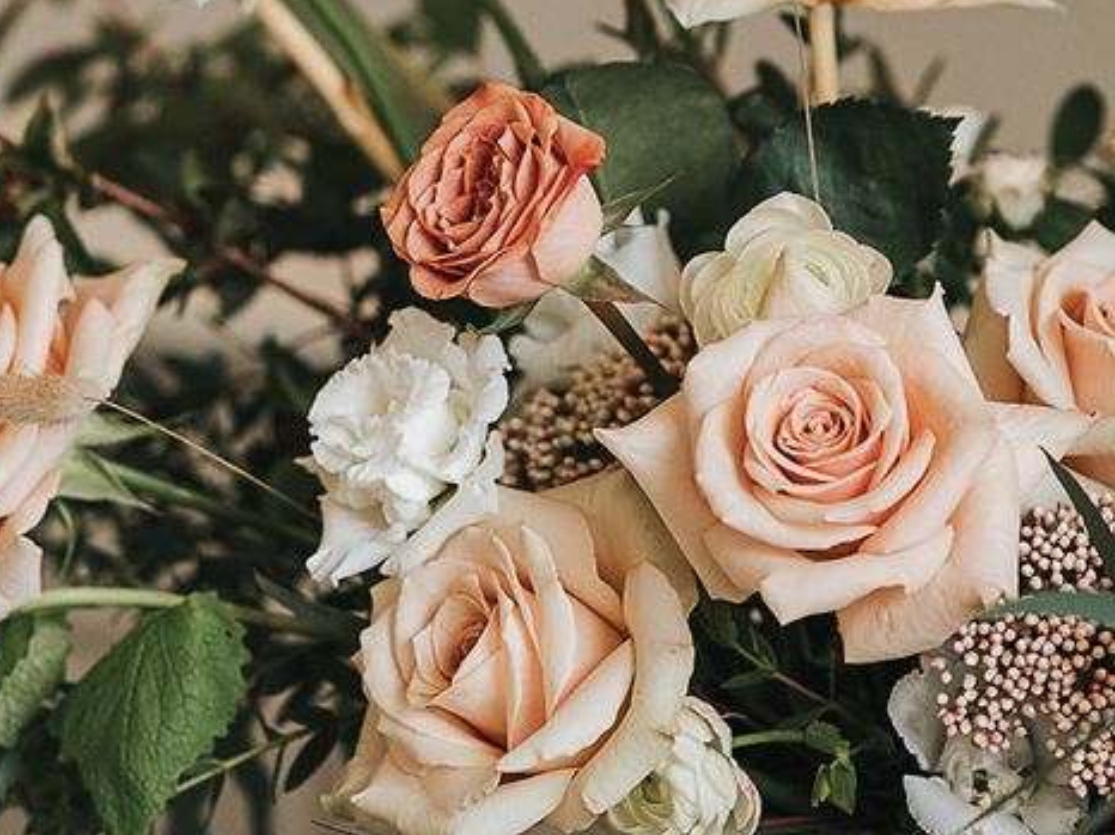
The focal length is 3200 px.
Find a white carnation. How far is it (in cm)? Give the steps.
Position in the image: (405, 446)
Endpoints: (340, 580), (455, 331)
Size in the image = sqrt((455 - 340)^2 + (580 - 331)^2) = 274 px
Physical size: about 6.8 cm
Depth = focal length * physical size / size in the image = 3200 * 6.8 / 274 = 79.4 cm
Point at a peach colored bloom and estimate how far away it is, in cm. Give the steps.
Position in the image: (838, 474)
Endpoints: (656, 407), (1015, 546)
Size in the image = sqrt((1015 - 656)^2 + (546 - 407)^2) = 385 px
Physical size: about 9.1 cm
Depth = focal length * physical size / size in the image = 3200 * 9.1 / 385 = 75.6 cm
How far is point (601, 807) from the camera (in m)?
0.759
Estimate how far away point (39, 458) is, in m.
0.824
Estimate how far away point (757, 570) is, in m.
0.755
